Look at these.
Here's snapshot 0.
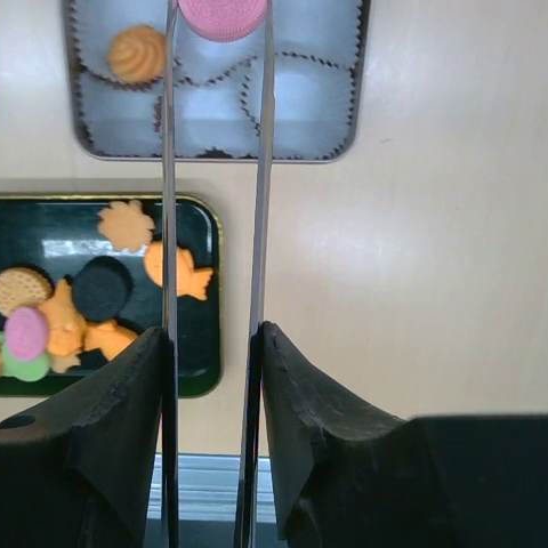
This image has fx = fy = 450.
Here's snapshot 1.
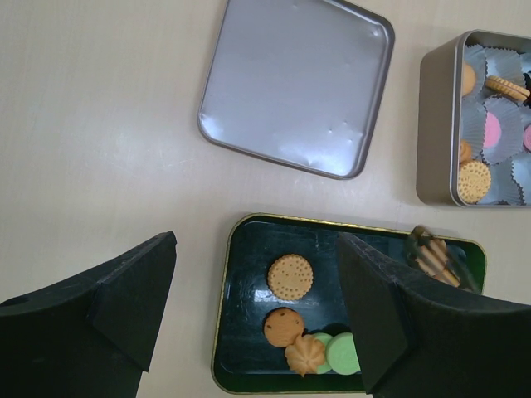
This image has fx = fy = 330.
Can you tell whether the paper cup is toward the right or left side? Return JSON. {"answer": "right"}
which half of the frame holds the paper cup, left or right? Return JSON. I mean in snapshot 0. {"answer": "left"}
